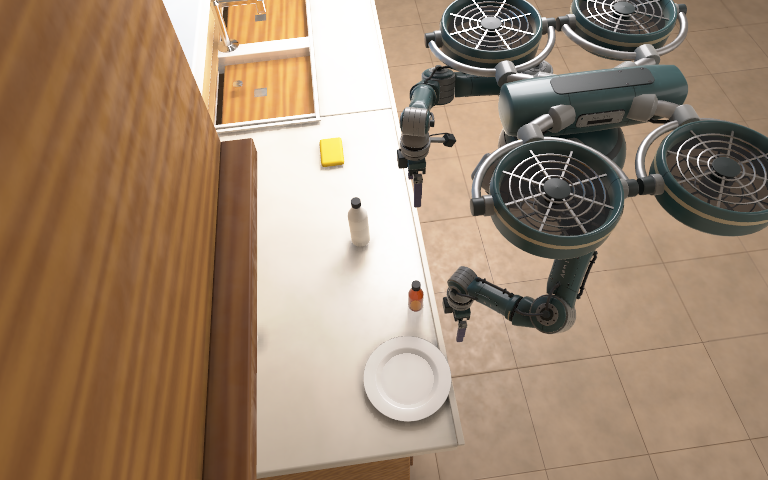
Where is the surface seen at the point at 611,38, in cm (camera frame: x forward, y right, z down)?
(122.6, 51.6, -45.7)

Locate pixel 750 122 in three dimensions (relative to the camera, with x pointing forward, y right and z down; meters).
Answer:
(3.356, 2.274, -0.729)

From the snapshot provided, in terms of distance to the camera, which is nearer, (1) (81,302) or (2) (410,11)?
(1) (81,302)

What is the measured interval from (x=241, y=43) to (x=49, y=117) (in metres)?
2.289

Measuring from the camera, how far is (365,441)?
1.519 metres

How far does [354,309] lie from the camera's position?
1749 millimetres

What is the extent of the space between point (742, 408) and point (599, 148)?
1.918 meters

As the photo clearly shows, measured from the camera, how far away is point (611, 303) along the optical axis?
8.893 ft

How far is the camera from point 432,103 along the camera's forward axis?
127.3cm

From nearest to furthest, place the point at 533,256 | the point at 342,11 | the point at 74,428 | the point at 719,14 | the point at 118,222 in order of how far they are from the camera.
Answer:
the point at 74,428, the point at 118,222, the point at 342,11, the point at 533,256, the point at 719,14

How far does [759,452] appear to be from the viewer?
2.298 metres

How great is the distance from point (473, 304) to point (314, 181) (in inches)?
44.56

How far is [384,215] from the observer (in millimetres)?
1953

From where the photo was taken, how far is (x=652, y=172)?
1041 millimetres

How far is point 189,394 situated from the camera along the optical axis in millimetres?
782

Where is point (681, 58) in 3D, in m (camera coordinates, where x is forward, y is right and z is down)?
(3.712, 2.042, -1.246)

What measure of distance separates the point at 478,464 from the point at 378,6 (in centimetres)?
337.1

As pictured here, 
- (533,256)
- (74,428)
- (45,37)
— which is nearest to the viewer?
(74,428)

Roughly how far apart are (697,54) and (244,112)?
10.426ft

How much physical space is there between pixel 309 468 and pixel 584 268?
92.4 centimetres

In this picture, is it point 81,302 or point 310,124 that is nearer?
point 81,302

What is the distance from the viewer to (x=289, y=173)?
208.3 cm

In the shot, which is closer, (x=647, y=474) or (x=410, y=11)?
(x=647, y=474)
